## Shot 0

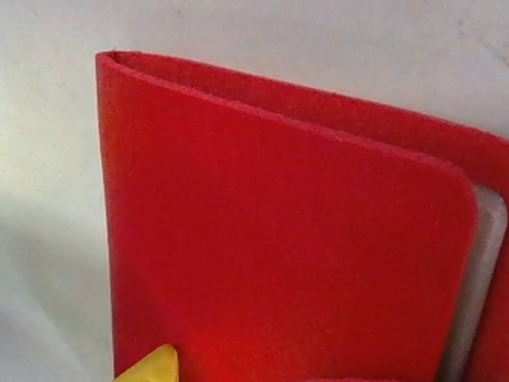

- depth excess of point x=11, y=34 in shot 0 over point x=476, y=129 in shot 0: 0.054m
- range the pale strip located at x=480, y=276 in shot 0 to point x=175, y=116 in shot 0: 0.057m
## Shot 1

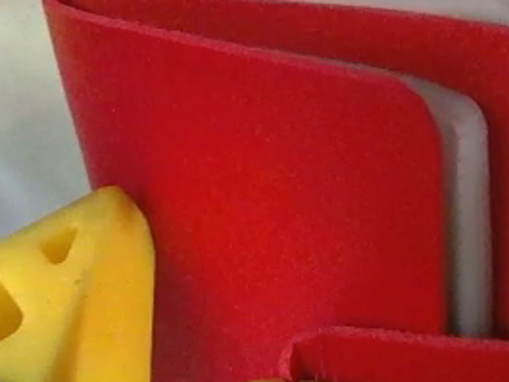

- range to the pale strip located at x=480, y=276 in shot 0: 0.083m
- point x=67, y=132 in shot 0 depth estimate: 0.135m
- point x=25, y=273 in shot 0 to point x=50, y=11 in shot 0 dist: 0.073m
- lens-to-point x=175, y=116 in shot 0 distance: 0.105m
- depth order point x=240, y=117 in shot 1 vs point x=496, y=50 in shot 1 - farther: Point x=240, y=117 in shot 1
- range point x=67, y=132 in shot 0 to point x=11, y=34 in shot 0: 0.025m
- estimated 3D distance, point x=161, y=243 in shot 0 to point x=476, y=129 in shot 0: 0.063m
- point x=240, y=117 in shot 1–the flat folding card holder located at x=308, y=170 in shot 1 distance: 0.011m
